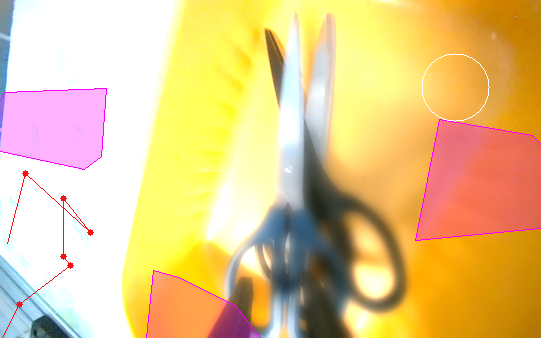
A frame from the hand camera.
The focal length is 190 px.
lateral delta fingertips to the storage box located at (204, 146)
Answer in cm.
left 4.5 centimetres

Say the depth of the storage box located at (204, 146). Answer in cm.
12.4 centimetres

